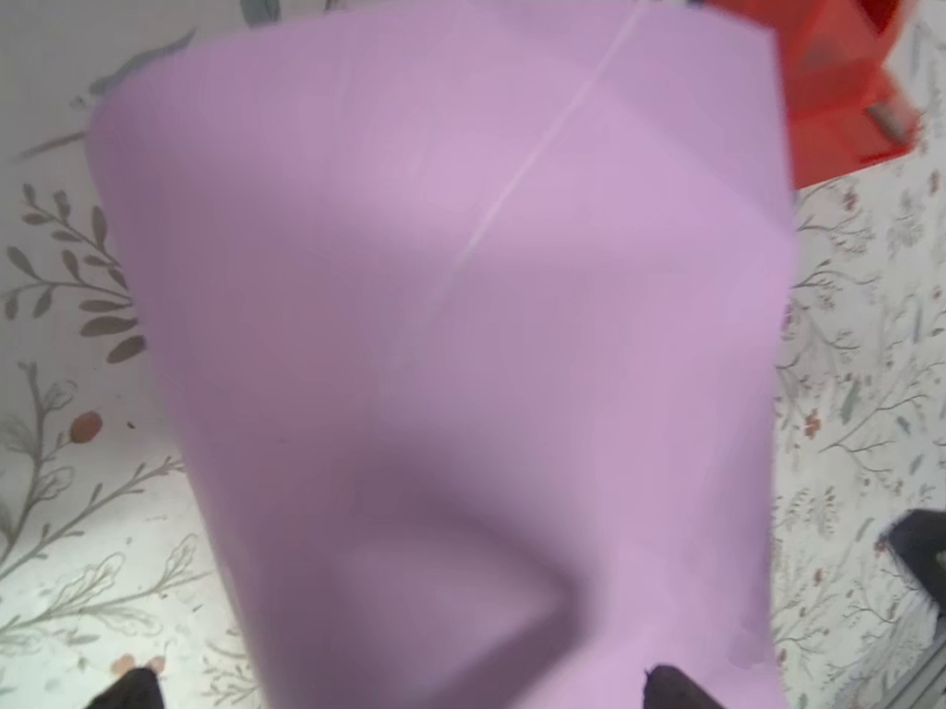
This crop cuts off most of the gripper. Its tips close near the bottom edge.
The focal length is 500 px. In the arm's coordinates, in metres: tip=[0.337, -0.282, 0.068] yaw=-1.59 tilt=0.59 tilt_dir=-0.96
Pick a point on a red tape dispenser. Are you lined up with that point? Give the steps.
Red tape dispenser: pixel (835, 9)
Spot straight below the gripper: (295, 558)
Offset right in the picture ≈ 0.180 m
Offset up in the picture ≈ 0.167 m
Picture right, in the arm's axes = (cos(yaw), sin(yaw)) = (cos(-1.59), sin(-1.59)) = (-0.019, -1.000)
Picture up, in the arm's axes = (-sin(yaw), cos(yaw)) = (1.000, -0.019)
Move = offset right × picture right + offset up × picture up = 0.180 × (-0.019, -1.000) + 0.167 × (1.000, -0.019) = (0.164, -0.183) m
New position = tip + move = (0.337, -0.282) + (0.164, -0.183) = (0.501, -0.465) m
Distance to move = √(0.164² + (-0.183)²) = 0.246 m
Lined up (within 0.02 m)? 0.246 ≥ 0.02, so no
